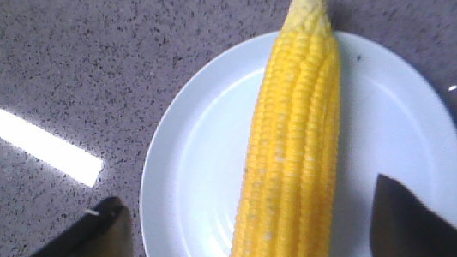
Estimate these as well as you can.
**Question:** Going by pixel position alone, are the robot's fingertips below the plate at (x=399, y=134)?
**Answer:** yes

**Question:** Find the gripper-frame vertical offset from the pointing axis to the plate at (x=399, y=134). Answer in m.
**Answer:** 0.021 m down

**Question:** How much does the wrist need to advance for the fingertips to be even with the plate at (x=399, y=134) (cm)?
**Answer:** 11.0 cm

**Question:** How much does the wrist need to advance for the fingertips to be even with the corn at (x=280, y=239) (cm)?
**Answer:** 6.5 cm

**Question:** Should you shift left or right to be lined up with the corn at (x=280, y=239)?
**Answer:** right

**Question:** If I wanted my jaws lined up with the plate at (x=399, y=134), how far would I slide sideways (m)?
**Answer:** 0.078 m right

